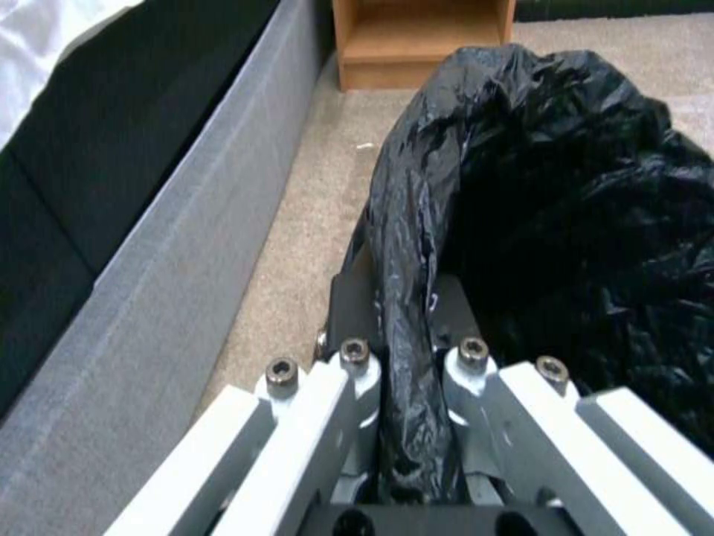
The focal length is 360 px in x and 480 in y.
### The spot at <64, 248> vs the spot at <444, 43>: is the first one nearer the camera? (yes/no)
Yes

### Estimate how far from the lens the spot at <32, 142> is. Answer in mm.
288 millimetres

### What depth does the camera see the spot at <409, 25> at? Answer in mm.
958 millimetres

